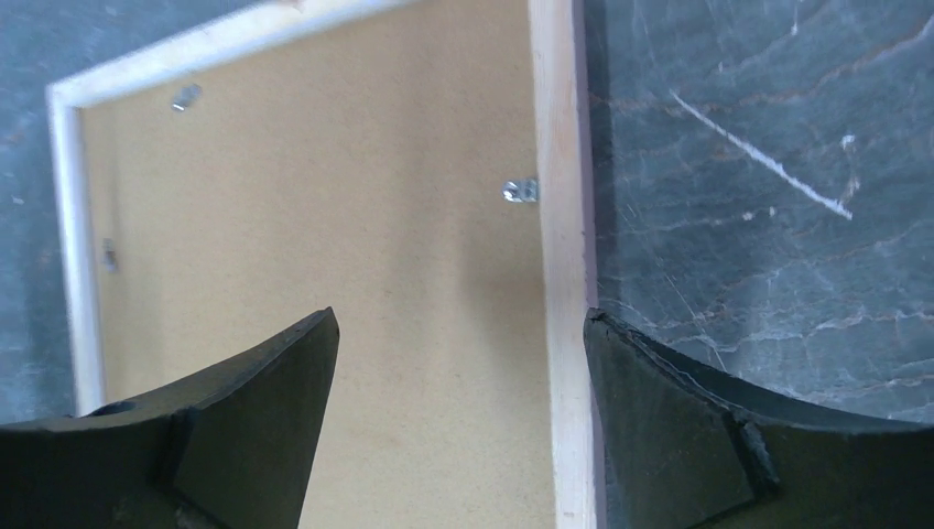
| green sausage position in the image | green sausage not found |
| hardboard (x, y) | <330, 200> |
